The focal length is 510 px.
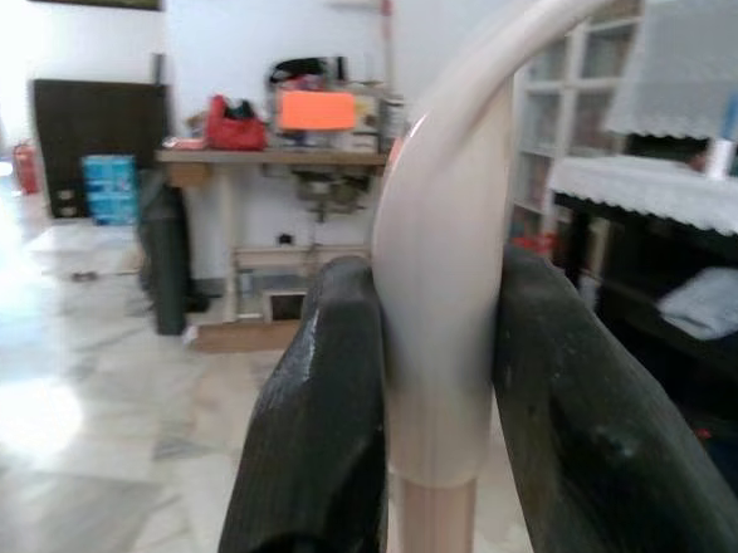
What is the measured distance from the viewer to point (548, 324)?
6.8 cm

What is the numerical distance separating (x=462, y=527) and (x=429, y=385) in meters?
0.050

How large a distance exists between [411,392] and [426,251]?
2.8cm

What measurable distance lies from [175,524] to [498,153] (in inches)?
48.60

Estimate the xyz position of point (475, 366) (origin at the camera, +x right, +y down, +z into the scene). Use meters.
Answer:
(0.018, 0.015, 0.086)

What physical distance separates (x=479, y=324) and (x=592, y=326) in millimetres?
17

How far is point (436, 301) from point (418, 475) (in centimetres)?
4.3

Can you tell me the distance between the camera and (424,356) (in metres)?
0.084

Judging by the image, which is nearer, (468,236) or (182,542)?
(468,236)

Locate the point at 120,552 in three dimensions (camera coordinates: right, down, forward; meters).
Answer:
(-0.504, 0.558, 1.025)

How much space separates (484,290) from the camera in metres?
0.078

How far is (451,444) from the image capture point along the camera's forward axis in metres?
0.098

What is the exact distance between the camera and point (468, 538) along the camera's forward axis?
12.5cm

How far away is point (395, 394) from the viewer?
95 mm

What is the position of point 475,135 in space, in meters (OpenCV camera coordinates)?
(0.015, -0.020, 0.073)

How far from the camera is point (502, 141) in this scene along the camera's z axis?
0.078m

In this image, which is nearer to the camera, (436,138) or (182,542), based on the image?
(436,138)

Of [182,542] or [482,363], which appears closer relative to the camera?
[482,363]

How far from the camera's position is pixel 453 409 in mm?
92

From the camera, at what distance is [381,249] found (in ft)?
0.269

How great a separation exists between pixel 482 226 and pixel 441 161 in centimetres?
1.3
